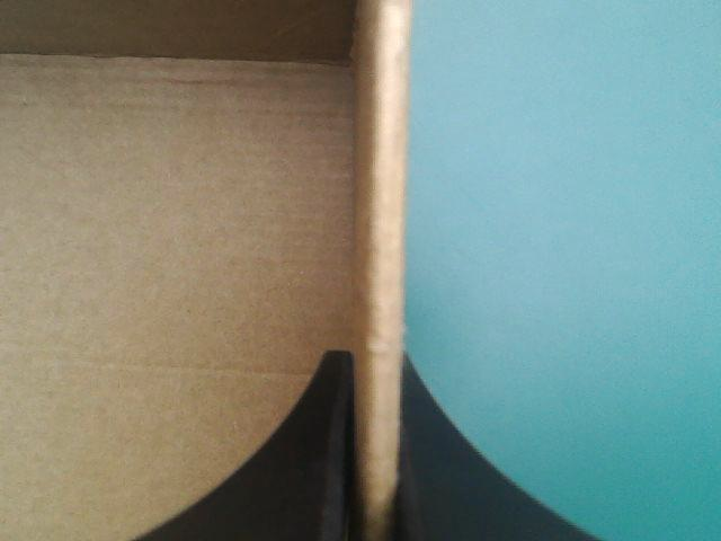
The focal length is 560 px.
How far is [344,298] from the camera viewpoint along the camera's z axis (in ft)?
0.534

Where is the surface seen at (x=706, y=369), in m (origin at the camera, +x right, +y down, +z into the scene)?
(0.135, 0.048, 0.218)

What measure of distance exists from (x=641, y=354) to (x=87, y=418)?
0.197 m

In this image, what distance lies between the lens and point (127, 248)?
0.162 meters

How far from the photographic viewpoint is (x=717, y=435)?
218 mm

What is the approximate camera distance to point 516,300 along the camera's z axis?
0.213 m

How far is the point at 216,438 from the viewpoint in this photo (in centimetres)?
16.9

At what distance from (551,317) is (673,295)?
0.159 feet

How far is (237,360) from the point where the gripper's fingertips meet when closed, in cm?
5.7

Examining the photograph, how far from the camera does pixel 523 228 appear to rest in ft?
0.699

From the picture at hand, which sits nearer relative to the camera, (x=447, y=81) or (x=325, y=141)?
(x=325, y=141)

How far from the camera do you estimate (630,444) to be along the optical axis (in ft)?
0.712

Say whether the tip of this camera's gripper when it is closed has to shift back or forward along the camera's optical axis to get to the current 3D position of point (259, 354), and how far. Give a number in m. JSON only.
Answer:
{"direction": "forward", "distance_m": 0.043}

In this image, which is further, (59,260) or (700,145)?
(700,145)

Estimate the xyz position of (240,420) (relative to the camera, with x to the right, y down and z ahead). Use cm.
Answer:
(-3.6, 5.3, 16.8)

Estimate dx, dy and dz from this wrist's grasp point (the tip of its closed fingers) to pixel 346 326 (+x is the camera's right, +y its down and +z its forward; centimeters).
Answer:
(-0.5, -0.8, 4.1)

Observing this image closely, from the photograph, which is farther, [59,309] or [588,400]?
[588,400]

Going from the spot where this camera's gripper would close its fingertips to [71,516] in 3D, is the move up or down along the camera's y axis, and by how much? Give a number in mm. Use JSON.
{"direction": "down", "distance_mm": 51}

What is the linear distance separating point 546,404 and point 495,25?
14.6 cm

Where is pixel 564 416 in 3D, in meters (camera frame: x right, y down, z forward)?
(0.079, 0.066, 0.215)

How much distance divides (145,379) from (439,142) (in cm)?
13.1

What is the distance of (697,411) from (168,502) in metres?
0.196

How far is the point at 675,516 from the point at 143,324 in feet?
0.693

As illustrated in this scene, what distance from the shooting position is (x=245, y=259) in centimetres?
16.2

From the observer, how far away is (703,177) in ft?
0.712
